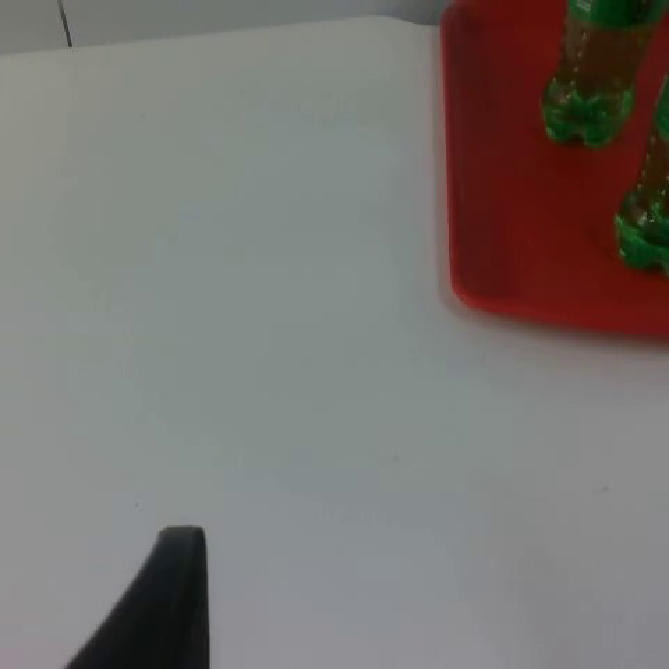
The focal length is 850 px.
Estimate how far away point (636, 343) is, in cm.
49.6
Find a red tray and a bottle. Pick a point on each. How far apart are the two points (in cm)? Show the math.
Red tray: pixel (534, 201), depth ≈ 57.5 cm
Bottle: pixel (590, 94), depth ≈ 57.6 cm
Difference in the image plane ≈ 8.1 cm
Depth difference = 57.6 − 57.5 = 0.1 cm
Distance = √(difference in the image plane² + depth difference²) = √(8.1² + 0.1²) = 8.1 cm
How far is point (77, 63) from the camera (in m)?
0.724
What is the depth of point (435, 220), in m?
0.572
